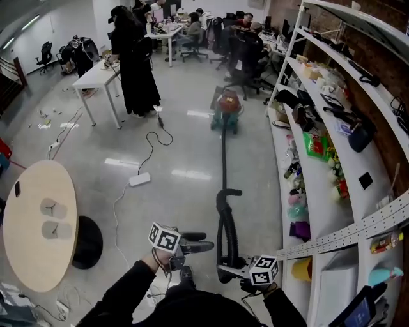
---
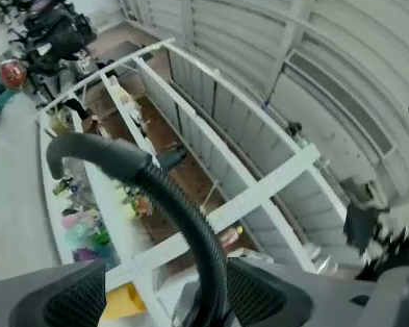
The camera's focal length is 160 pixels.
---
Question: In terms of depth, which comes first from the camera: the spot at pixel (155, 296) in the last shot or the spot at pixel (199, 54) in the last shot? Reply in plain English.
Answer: I'd say the spot at pixel (155, 296) in the last shot.

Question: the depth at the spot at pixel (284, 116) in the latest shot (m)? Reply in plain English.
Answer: That's 1.82 m.

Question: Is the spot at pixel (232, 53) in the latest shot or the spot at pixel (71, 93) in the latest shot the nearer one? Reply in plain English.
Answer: The spot at pixel (71, 93) in the latest shot.

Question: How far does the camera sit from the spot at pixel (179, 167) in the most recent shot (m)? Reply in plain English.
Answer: The spot at pixel (179, 167) in the most recent shot sits about 1.66 m away.

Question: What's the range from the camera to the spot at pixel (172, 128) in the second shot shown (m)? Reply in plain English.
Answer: 1.89 m.

